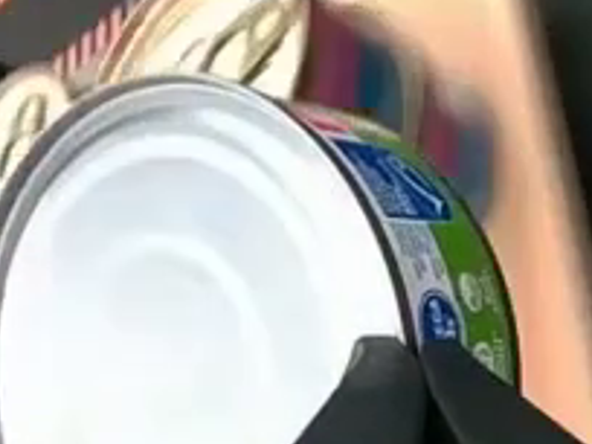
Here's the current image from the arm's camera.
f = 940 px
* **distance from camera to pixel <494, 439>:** 8 cm
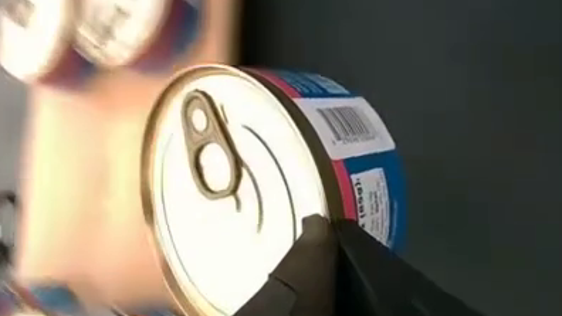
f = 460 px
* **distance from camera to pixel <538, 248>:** 23 cm
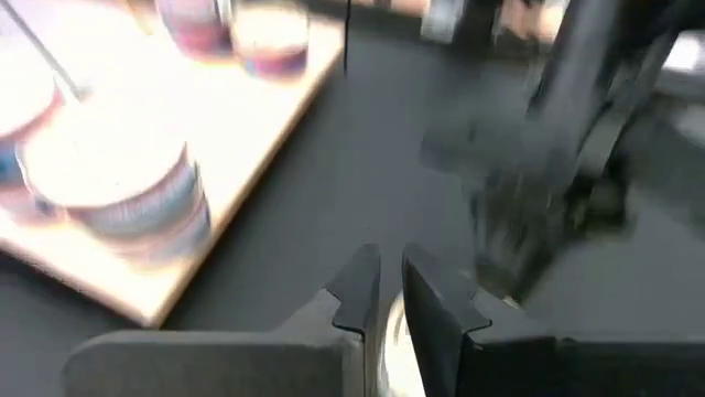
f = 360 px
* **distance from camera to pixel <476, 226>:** 21 cm
